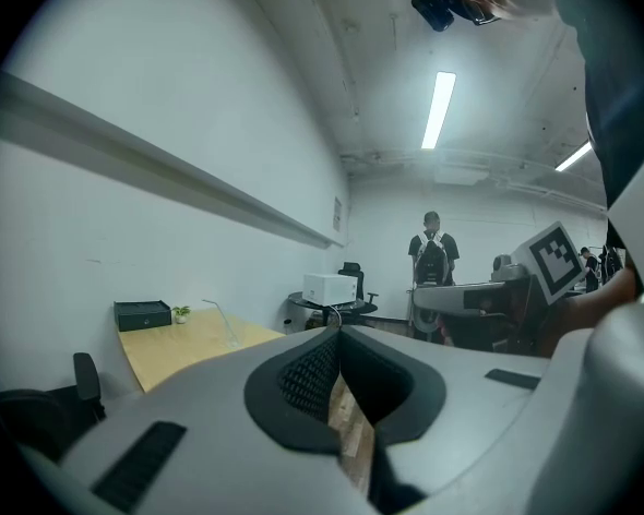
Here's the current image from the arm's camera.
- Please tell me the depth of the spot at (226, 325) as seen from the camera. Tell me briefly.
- The spot at (226, 325) sits about 0.73 metres away.
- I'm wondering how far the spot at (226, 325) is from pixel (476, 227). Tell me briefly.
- Straight line: 3.87 metres.
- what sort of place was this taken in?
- an indoor room like an office or lab
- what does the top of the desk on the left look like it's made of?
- light wood
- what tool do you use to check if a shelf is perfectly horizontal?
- a spirit level
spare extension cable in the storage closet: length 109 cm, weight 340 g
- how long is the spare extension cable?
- 109 cm
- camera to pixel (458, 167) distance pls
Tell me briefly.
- Roughly 2.00 metres from the viewpoint.
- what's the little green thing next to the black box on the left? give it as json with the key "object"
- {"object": "small plant"}
